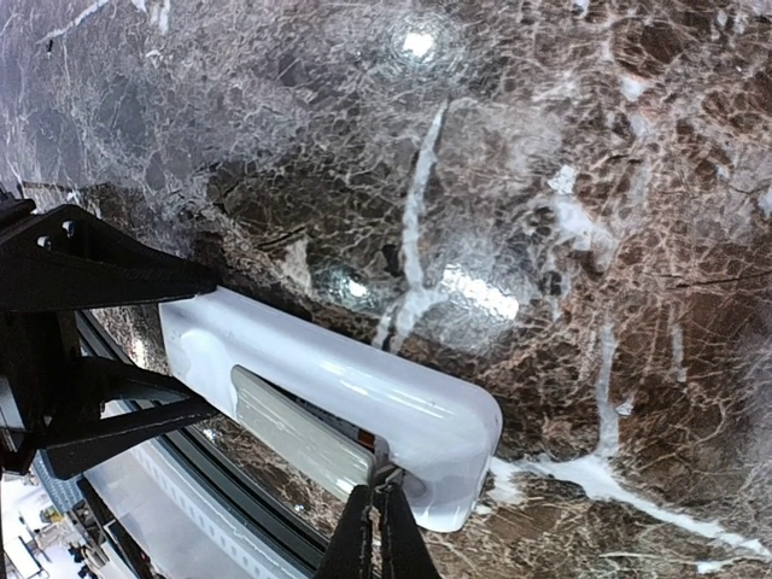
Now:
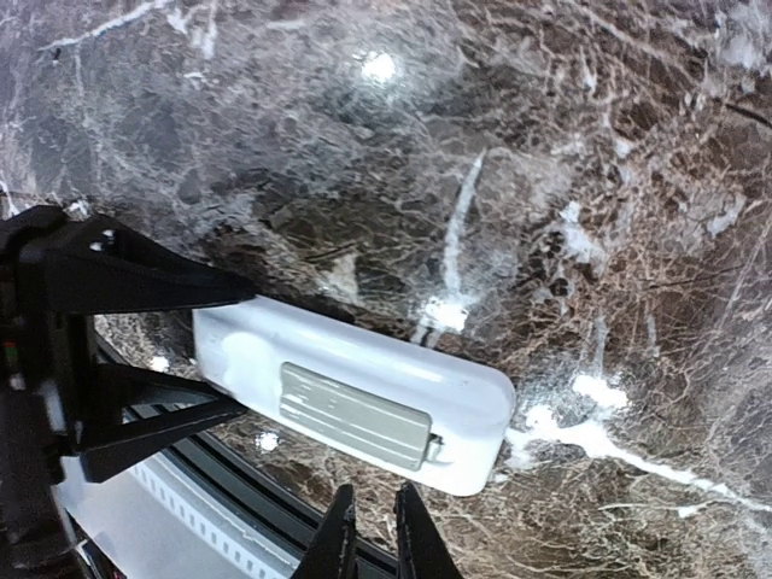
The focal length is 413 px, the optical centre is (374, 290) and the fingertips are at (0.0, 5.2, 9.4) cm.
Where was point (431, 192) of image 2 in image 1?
[382, 161]
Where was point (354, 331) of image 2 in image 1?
[309, 330]
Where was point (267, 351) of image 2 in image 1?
[221, 351]
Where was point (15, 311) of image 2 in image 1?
out of view
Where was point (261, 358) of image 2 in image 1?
[217, 358]
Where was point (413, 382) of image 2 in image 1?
[371, 397]
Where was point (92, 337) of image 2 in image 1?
[71, 329]
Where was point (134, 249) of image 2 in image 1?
[97, 240]
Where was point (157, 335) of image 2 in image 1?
[142, 326]
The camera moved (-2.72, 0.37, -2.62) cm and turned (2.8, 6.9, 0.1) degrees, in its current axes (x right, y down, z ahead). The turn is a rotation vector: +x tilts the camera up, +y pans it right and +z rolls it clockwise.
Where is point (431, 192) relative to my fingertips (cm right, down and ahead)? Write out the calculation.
In image 1: (382, 161)
Lens distortion: small
With the camera's turn undone = (382, 161) rotated by (-2.8, -6.9, -0.1) degrees = (332, 182)
Shift in x = 332 − 431 = -99 px
Pixels from centre = 332 − 374 = -42 px
Depth = (focal length × move right − pixels from centre × move ahead) ÷ shift = (413 × (-2.72) − (-42) × (-2.62)) ÷ (-99) = (-1123.36 − 110.04) ÷ (-99) = -1233.4 ÷ (-99) = 12.5 cm
Right of the camera = (x − centre x) × depth ÷ focal length = (431 − 374) × 12.5 ÷ 413 = 1.7 cm
Down from the camera = (y − centre y) × depth ÷ focal length = (192 − 290) × 12.5 ÷ 413 = -3.0 cm
From the fingertips = (right, down, depth) − fingertips = (1.7, -3.0, 12.5) − (0.0, 5.2, 9.4) = (1.7, -8.2, 3.1) cm
Is that point where the fingertips would close? no
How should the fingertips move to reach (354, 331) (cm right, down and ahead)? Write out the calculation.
In image 1: (309, 330)
Lens distortion: small
With the camera's turn undone = (309, 330) rotated by (-2.8, -6.9, -0.1) degrees = (256, 352)
Shift in x = 256 − 354 = -98 px
Pixels from centre = 256 − 374 = -118 px
Depth = (focal length × move right − pixels from centre × move ahead) ÷ shift = (413 × (-2.72) − (-118) × (-2.62)) ÷ (-98) = (-1123.36 − 309.16) ÷ (-98) = -1432.52 ÷ (-98) = 14.6 cm
Right of the camera = (x − centre x) × depth ÷ focal length = (354 − 374) × 14.6 ÷ 413 = -0.7 cm
Down from the camera = (y − centre y) × depth ÷ focal length = (331 − 290) × 14.6 ÷ 413 = 1.4 cm
From the fingertips = (right, down, depth) − fingertips = (-0.7, 1.4, 14.6) − (0.0, 5.2, 9.4) = (-0.7, -3.8, 5.2) cm
Is that point where the fingertips would close? no
